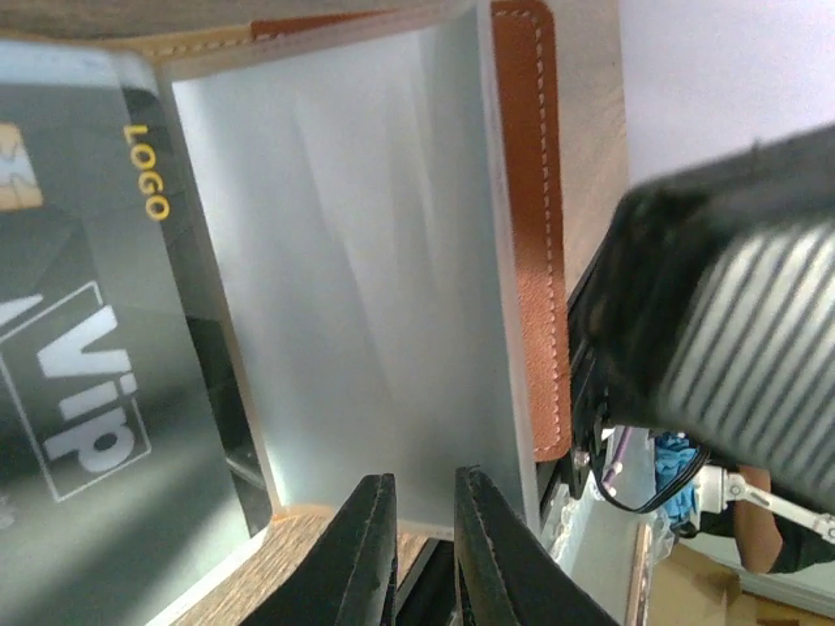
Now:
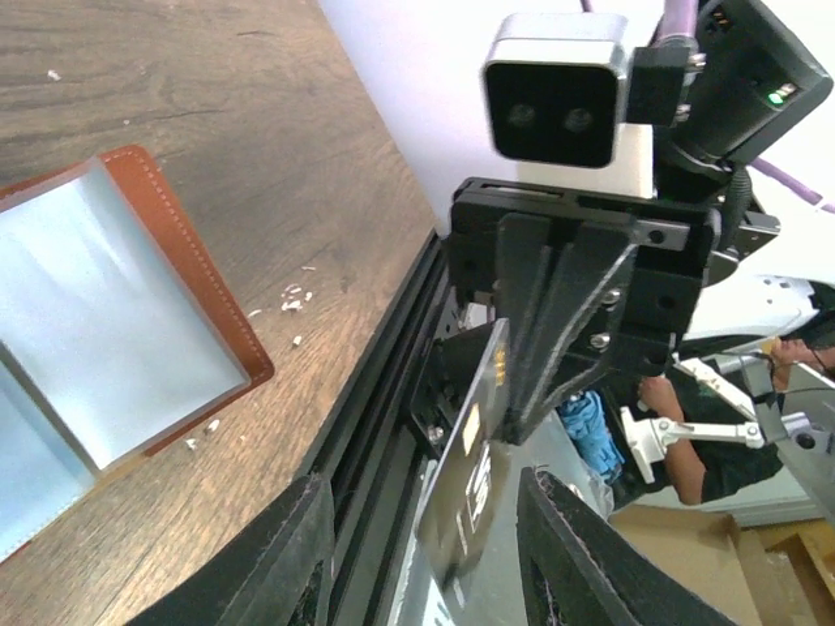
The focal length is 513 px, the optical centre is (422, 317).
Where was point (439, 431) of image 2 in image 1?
[586, 457]
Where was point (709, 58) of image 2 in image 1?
out of view
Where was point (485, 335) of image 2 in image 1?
hidden
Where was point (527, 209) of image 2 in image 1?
out of view
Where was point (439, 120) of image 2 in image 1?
[681, 79]
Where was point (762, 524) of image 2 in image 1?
[766, 597]
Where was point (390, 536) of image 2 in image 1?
hidden
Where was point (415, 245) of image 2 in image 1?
[608, 221]
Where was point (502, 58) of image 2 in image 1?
out of view
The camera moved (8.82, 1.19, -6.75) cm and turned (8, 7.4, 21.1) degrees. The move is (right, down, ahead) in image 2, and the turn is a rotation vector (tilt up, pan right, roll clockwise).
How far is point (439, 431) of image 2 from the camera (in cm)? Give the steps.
In image 1: (586, 457)
Lens distortion: small
Corrected for the turn = (586, 457) rotated by (-8, -7.4, -21.1) degrees = (574, 471)
Parallax in x = 574 − 439 = 135 px
Pixels from centre = 574 − 422 = 152 px
Depth = (focal length × move right − pixels from centre × move ahead) ÷ parallax = (513 × 8.82 − 152 × (-6.75)) ÷ 135 = (4524.66 − (-1026)) ÷ 135 = 5550.66 ÷ 135 = 41.1 cm
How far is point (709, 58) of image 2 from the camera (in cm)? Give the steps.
In image 1: out of view, so can't triangulate
Depth by eye ≈ 20.7 cm
